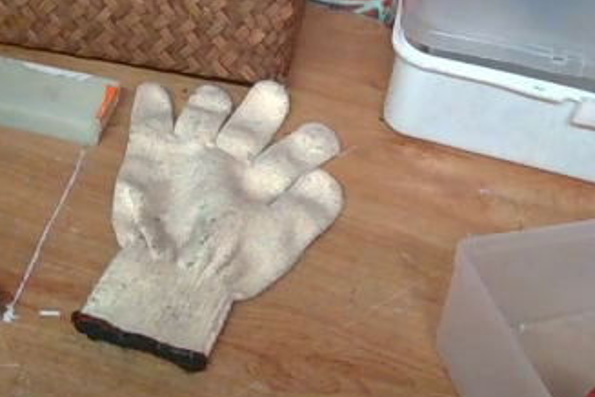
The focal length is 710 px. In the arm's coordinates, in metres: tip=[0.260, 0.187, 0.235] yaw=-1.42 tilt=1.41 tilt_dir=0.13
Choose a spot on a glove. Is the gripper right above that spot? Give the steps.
Glove: at (211, 212)
Going straight down, the gripper lands: below the picture
Error right in the picture: about -0.011 m
Error up in the picture: about 0.213 m
Picture right, in the arm's axes = (cos(yaw), sin(yaw)) = (cos(-1.42), sin(-1.42)) = (0.150, -0.989)
Picture up, in the arm's axes = (-sin(yaw), cos(yaw)) = (0.989, 0.150)
Move = error right * picture right + error up * picture up = -0.011 * (0.150, -0.989) + 0.213 * (0.989, 0.150) = (0.209, 0.043) m
Goal = tip + move = (0.260, 0.187) + (0.209, 0.043) = (0.469, 0.230) m
Distance to move = sqrt(0.209^2 + 0.043^2) = 0.213 m
Lined up (within 0.02 m)? 0.213 >= 0.02, so no
